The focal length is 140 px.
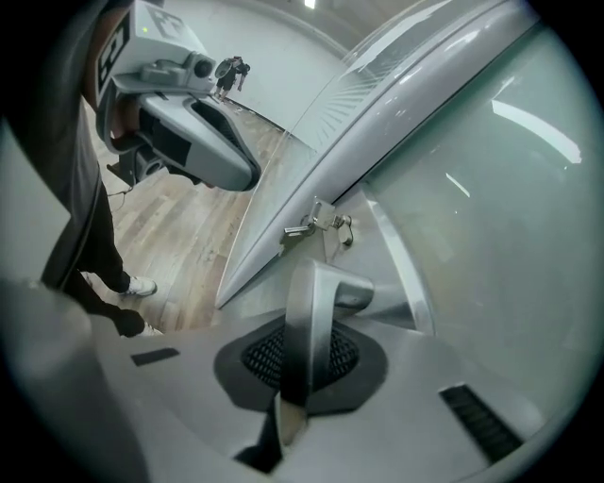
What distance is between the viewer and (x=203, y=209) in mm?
1134
